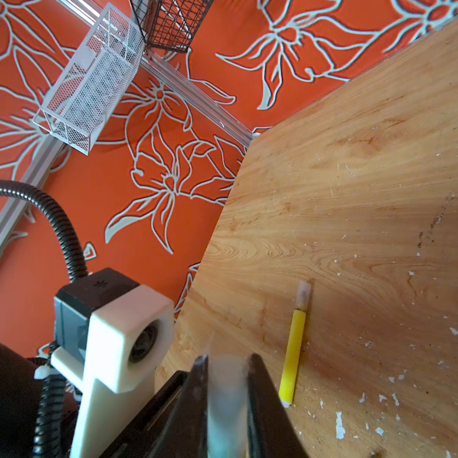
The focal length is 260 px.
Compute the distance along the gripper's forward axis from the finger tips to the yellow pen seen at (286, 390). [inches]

4.6 inches.

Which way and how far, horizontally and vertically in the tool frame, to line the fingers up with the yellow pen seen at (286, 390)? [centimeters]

Right by 6.8 centimeters, down by 20.1 centimeters.

